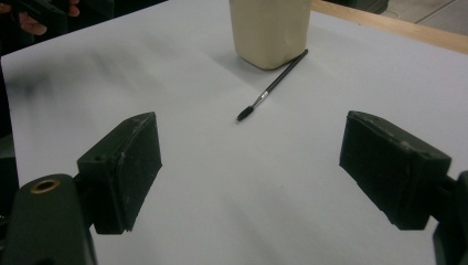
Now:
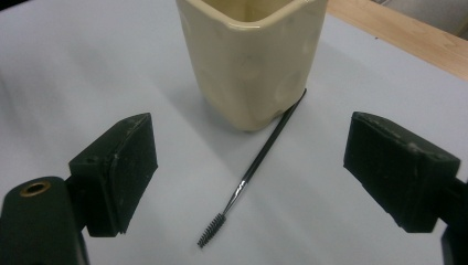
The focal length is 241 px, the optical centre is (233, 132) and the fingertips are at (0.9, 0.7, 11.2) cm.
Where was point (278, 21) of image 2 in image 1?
out of view
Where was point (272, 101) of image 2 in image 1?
[283, 41]
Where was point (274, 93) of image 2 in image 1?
[284, 35]
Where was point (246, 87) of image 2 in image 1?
[266, 28]
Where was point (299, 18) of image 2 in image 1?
out of view
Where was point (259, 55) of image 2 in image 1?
[275, 0]
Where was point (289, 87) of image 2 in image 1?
[294, 34]
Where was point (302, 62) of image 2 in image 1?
[302, 15]
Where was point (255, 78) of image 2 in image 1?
[272, 18]
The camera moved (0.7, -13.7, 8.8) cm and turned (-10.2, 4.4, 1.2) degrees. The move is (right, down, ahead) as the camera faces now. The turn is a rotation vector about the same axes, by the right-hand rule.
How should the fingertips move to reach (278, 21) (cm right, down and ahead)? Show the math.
Same point in image 1: out of view, so can't triangulate
Estimated depth ≈ 12.8 cm
Right of the camera = (x − centre x) × depth / focal length = (278 − 233) × 12.8 / 241 = 2.4 cm
Down from the camera = (y − centre y) × depth / focal length = (21 − 132) × 12.8 / 241 = -5.9 cm
Offset = (right, down, depth) − fingertips = (2.4, -5.9, 12.8) − (0.9, 0.7, 11.2) = (1.5, -6.6, 1.6) cm
Between the fingers? no
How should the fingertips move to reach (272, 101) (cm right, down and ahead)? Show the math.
Same point in image 1: (283, 41)
Lens distortion: small
With the camera's turn undone = (283, 41) rotated by (10.2, -4.4, -1.2) degrees = (265, -11)
Disparity in y = -11 − 101 = -112 px
Pixels from centre = -11 − 132 = -143 px
Depth = (focal length × move down − pixels from centre × move ahead) / disparity = (241 × (-13.7) − (-143) × 8.8) / (-112) = (-3301.7 − (-1258.4)) / (-112) = -2043.3 / (-112) = 18.2 cm
Right of the camera = (x − centre x) × depth / focal length = (272 − 233) × 18.2 / 241 = 2.9 cm
Down from the camera = (y − centre y) × depth / focal length = (101 − 132) × 18.2 / 241 = -2.3 cm
Offset = (right, down, depth) − fingertips = (2.9, -2.3, 18.2) − (0.9, 0.7, 11.2) = (2.0, -3.0, 7.0) cm
Between the fingers? no
